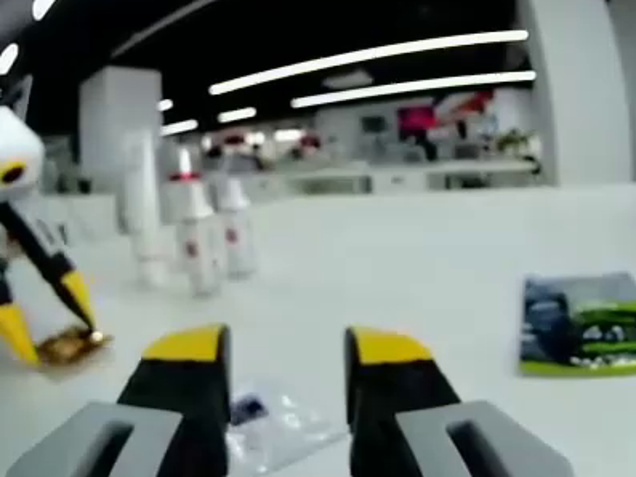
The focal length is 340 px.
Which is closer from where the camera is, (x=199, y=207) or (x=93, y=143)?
(x=199, y=207)

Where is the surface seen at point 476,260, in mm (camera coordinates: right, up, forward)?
(190, -32, 379)

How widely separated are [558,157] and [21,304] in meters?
2.853

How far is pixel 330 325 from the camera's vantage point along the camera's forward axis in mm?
272

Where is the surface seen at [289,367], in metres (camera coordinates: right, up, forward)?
(-0.018, -0.087, 0.216)

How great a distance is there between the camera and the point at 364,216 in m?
0.734

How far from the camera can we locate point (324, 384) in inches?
7.68

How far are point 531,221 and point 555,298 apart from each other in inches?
12.78

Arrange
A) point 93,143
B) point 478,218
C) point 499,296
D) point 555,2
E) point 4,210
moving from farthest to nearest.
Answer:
1. point 93,143
2. point 555,2
3. point 478,218
4. point 499,296
5. point 4,210

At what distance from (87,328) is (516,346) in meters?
0.325

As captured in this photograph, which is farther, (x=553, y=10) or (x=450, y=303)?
(x=553, y=10)

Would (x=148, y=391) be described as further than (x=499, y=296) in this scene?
No

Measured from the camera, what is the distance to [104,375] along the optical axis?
0.629 ft

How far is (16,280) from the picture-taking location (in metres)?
0.359

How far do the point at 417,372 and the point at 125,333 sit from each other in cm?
25.9

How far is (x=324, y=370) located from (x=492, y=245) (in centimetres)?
31.7

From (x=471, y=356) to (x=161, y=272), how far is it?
0.348 meters

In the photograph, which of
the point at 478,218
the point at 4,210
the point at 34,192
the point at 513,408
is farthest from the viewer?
the point at 478,218

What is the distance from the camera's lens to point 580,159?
1948 mm

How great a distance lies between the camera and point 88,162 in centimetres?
375.0

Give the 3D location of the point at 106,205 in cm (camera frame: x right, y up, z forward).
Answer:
(-136.0, 16.8, 189.5)

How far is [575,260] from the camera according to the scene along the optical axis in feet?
1.012

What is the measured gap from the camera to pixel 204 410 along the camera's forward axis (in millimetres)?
67
